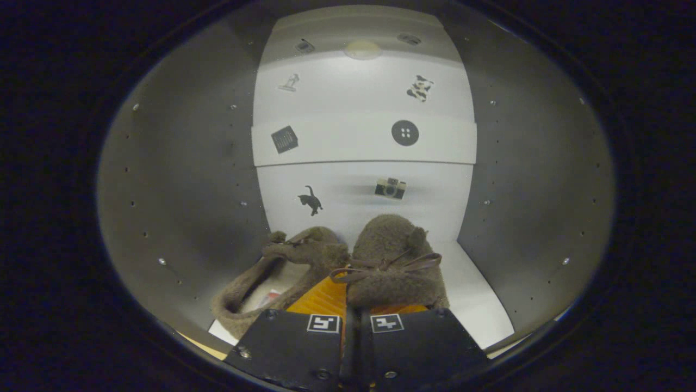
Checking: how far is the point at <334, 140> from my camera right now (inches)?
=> 9.7in
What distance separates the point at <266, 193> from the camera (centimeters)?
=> 28.0cm
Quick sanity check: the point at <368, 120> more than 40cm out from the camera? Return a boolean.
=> false
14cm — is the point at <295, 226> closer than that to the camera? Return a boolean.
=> false
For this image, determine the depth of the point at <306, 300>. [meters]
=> 0.084m
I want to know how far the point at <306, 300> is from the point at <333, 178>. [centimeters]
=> 21.0cm
